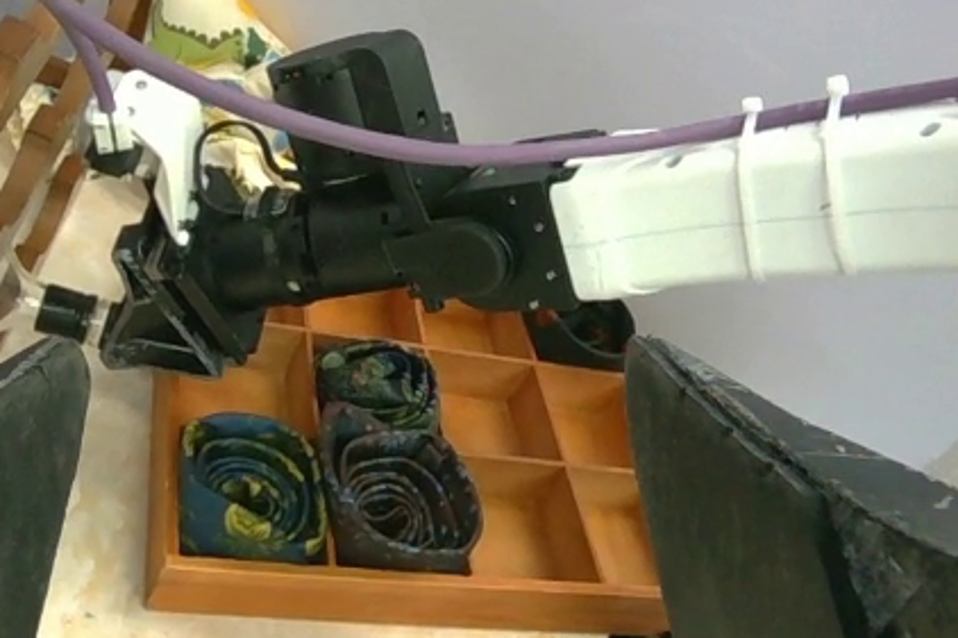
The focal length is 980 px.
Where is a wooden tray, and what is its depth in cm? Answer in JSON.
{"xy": [559, 577], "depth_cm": 59.5}
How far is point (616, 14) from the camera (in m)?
0.678
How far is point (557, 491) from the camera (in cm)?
62.2
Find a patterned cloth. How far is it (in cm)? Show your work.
Position in the image: (253, 514)
Opposite edges: (180, 489), (321, 489)
Size in the image = 321 - 180 = 141 px
Actual size ~ 7.8 cm
Distance from the camera = focal length * actual size / size in the image = 980 * 7.8 / 141 = 54.2 cm
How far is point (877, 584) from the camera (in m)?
0.076
